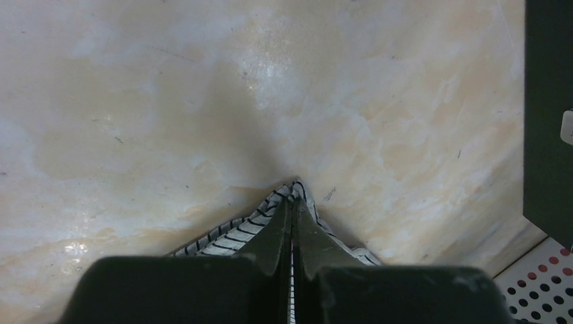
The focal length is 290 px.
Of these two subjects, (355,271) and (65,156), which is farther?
(65,156)

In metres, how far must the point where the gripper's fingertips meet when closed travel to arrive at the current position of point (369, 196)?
0.06

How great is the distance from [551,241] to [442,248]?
196 millimetres

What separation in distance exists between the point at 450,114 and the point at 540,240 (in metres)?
0.32

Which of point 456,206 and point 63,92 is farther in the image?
point 456,206

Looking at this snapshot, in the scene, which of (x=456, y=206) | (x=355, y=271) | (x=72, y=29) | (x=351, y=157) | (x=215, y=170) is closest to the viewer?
(x=355, y=271)

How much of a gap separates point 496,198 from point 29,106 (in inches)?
11.78

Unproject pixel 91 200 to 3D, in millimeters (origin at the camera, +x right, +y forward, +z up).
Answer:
(-80, 115, -15)

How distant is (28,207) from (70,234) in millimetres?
20

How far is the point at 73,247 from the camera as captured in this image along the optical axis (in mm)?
126

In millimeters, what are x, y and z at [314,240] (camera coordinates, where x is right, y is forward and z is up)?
(7, 88, -24)

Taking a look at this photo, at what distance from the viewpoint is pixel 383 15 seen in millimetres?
111

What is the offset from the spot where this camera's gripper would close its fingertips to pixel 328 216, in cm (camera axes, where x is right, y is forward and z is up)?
(2.2, 2.6, -1.3)

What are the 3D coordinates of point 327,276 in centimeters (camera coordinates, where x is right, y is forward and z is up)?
(0.4, 3.5, -1.4)

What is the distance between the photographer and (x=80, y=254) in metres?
0.13

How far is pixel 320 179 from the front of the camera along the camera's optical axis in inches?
6.05

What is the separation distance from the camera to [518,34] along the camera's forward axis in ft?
0.46

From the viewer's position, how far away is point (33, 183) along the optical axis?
4.07 inches

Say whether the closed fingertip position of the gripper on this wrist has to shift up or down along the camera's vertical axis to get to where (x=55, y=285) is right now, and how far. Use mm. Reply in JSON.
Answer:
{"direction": "down", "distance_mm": 38}

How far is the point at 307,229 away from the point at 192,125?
58 mm

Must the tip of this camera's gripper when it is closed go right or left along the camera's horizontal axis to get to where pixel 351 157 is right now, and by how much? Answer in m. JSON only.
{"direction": "right", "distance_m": 0.031}

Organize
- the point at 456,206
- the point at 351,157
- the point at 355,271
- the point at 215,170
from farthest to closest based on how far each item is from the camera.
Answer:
the point at 456,206 > the point at 351,157 > the point at 215,170 > the point at 355,271

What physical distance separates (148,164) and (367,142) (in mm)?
102

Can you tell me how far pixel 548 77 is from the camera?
14.8 centimetres

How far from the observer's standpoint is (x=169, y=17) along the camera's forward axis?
0.09 metres

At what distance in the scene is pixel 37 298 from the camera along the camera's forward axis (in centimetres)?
13.6

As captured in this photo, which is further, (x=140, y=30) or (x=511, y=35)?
(x=511, y=35)
